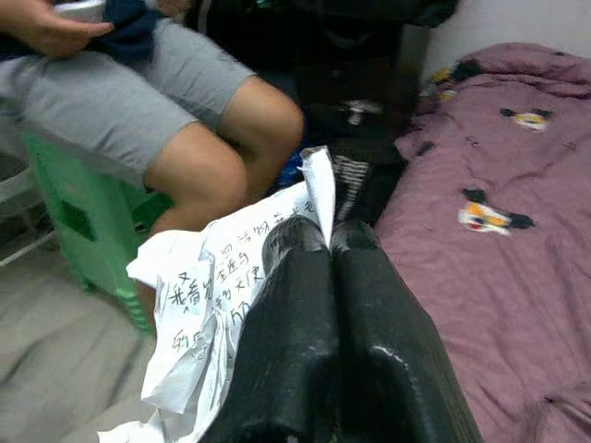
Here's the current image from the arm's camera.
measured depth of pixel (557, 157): 80.4 cm
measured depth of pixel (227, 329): 11.1 cm
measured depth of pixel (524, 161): 79.3 cm
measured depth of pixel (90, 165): 64.0 cm
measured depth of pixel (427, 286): 53.1 cm
